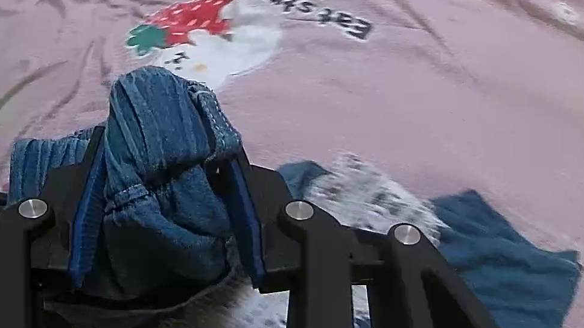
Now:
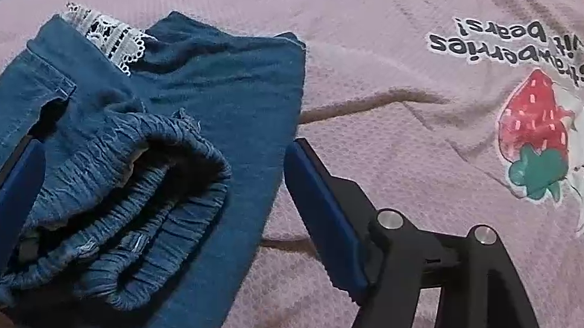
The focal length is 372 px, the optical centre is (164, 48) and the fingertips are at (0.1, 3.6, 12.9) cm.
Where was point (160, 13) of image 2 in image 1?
[450, 173]
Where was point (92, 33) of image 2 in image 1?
[375, 207]
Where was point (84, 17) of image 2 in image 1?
[368, 181]
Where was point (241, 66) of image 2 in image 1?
[527, 292]
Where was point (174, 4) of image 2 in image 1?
[465, 160]
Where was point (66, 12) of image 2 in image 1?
[346, 170]
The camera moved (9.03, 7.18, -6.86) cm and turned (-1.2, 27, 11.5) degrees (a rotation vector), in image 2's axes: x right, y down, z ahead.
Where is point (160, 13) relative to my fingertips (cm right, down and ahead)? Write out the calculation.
Match in image 1: (450, 173)
Lens distortion: too large to triangulate
Depth by eye ≈ 30.5 cm
Right of the camera = (x − centre x) × depth ÷ focal length = (160 − 164) × 30.5 ÷ 372 = -0.3 cm
Down from the camera = (y − centre y) × depth ÷ focal length = (13 − 48) × 30.5 ÷ 372 = -2.9 cm
Offset = (right, down, depth) − fingertips = (-0.3, -2.9, 30.5) − (0.1, 3.6, 12.9) = (-0.4, -6.5, 17.6) cm
Would closing now pinch that exact spot? no
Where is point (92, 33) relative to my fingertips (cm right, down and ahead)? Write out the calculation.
Match in image 1: (375, 207)
Lens distortion: too large to triangulate
Depth by eye ≈ 24.8 cm
Right of the camera = (x − centre x) × depth ÷ focal length = (92 − 164) × 24.8 ÷ 372 = -4.8 cm
Down from the camera = (y − centre y) × depth ÷ focal length = (33 − 48) × 24.8 ÷ 372 = -1.0 cm
Offset = (right, down, depth) − fingertips = (-4.8, -1.0, 24.8) − (0.1, 3.6, 12.9) = (-4.9, -4.6, 11.9) cm
Would closing now pinch that exact spot? no
